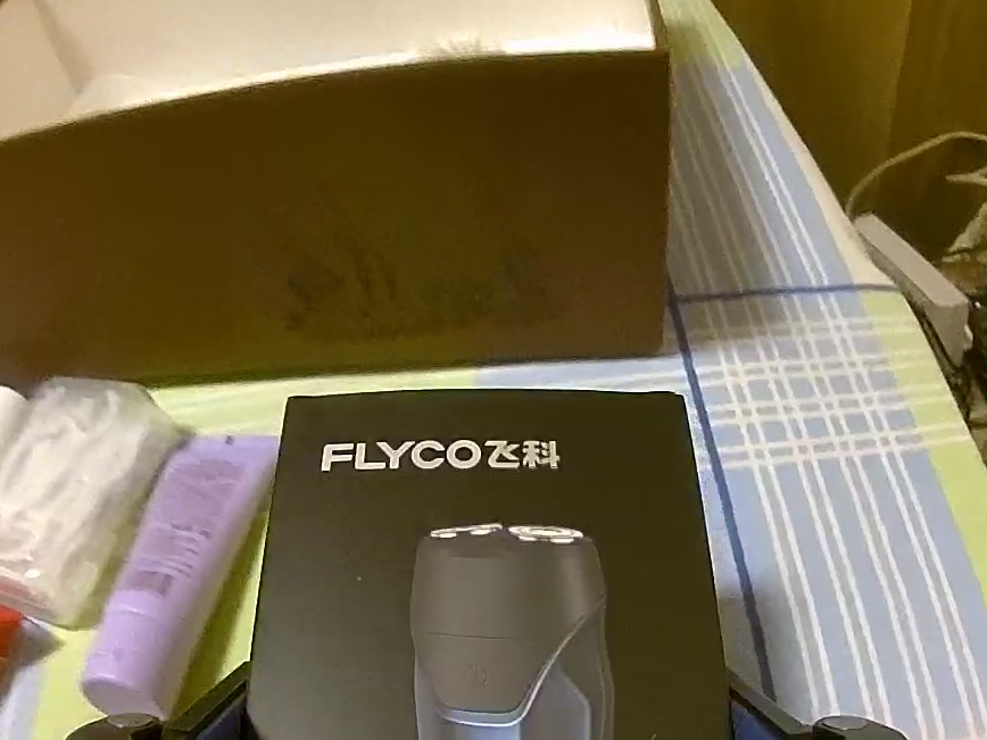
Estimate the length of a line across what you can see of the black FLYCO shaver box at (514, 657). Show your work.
Physical span ≈ 6.9 cm
Edge pixels: (253, 650), (724, 664)
Apparent span = √((724 − 253)² + (664 − 650)²) = 471 px
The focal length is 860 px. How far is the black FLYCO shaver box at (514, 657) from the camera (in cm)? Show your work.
Depth = focal length × physical span ÷ apparent span = 860 × 6.9 ÷ 471 = 12.6 cm
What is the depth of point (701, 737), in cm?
11.3
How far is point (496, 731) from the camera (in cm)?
11.3
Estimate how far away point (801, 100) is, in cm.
70.9
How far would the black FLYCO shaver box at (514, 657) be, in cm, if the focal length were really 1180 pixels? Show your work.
Depth = focal length × physical span ÷ apparent span = 1180 × 6.9 ÷ 471 = 17.3 cm
